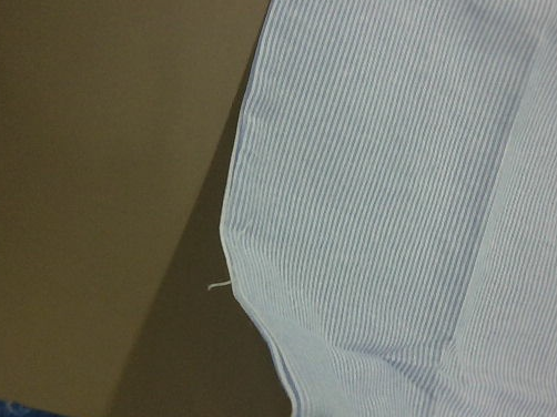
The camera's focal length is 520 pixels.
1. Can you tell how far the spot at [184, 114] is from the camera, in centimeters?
Roughly 22.2 cm.
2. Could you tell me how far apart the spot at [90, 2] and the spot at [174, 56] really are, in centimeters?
4.0 cm or so.
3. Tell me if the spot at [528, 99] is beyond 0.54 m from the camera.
no
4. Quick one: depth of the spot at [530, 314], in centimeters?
About 26.8 cm from the camera.
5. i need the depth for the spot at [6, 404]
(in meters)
Looks like 0.208 m.
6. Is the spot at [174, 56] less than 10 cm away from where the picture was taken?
no
